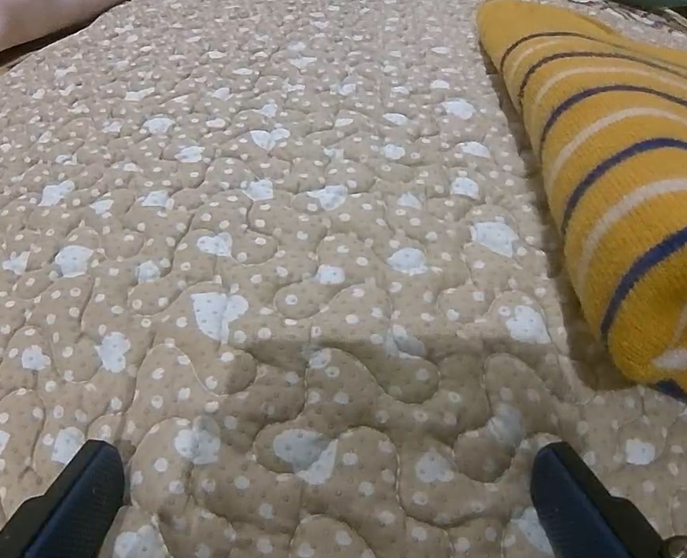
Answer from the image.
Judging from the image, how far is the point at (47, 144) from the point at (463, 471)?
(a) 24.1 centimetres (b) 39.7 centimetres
(a) 24.1 centimetres
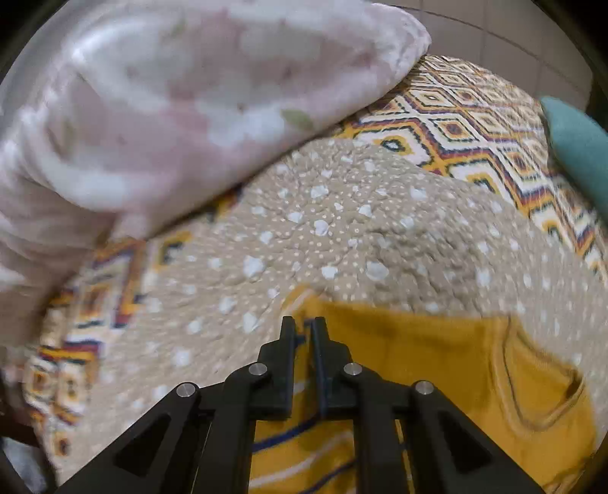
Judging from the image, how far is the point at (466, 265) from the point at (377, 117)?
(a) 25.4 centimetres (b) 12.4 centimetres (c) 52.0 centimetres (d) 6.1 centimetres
(a) 25.4 centimetres
